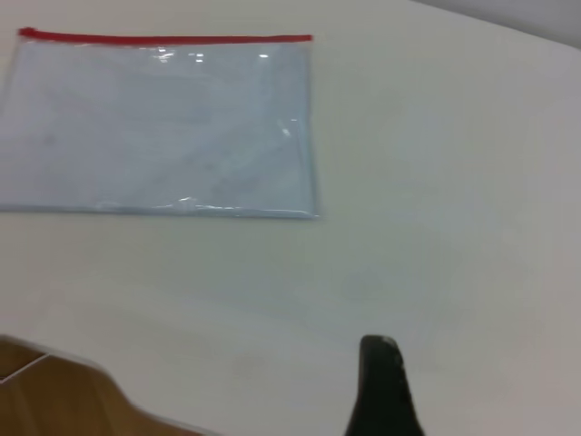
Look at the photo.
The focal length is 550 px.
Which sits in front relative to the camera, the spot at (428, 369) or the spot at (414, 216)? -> The spot at (428, 369)
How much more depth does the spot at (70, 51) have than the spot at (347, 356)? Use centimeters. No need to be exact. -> 14 cm
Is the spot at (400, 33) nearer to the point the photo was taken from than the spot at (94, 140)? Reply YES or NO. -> NO
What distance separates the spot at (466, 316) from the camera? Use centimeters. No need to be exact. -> 50 cm
